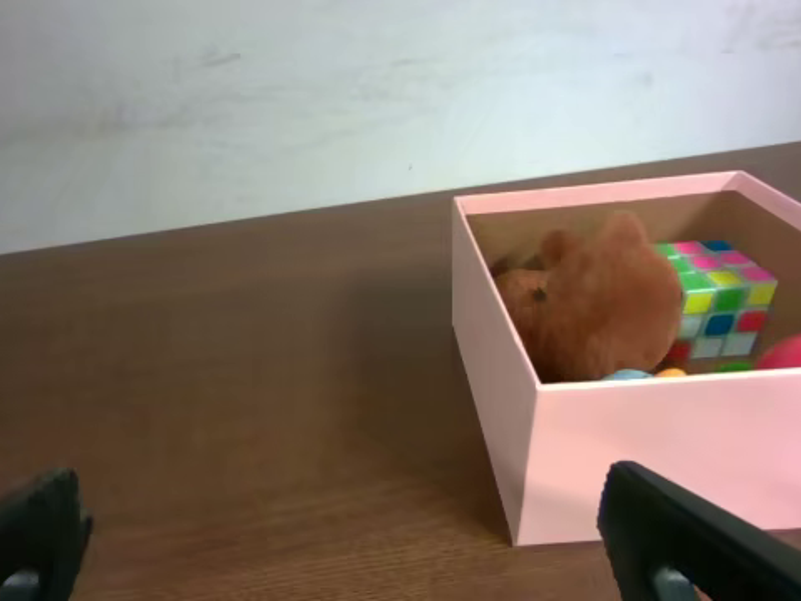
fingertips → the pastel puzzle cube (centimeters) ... 32.0
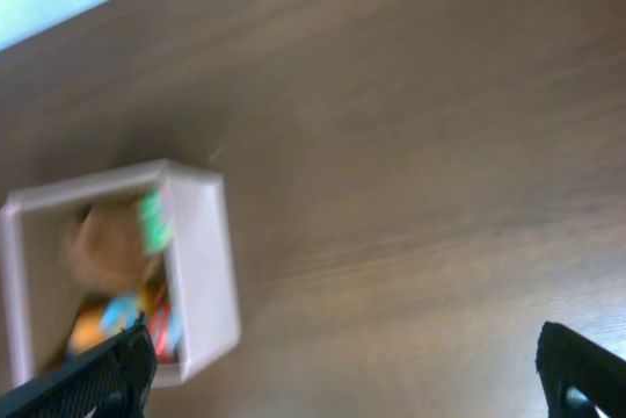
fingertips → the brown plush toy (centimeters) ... 35.6
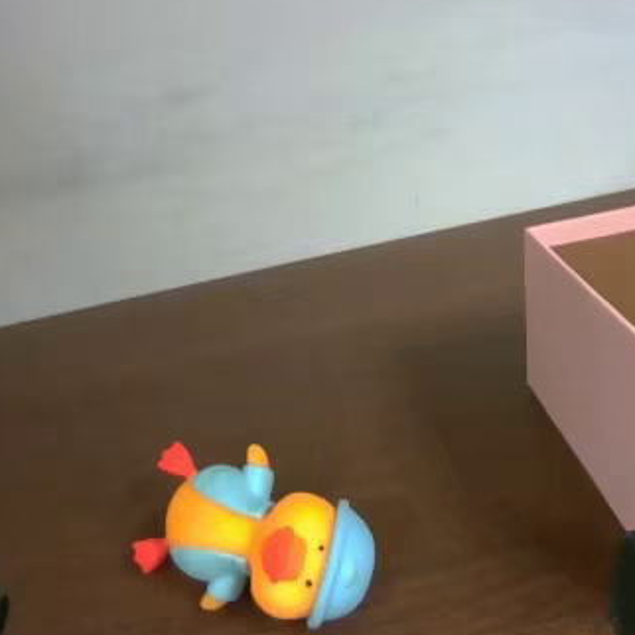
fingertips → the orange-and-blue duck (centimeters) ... 18.1
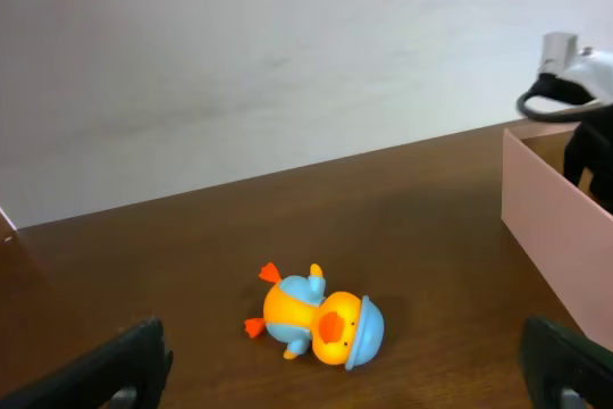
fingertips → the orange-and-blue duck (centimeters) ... 18.2
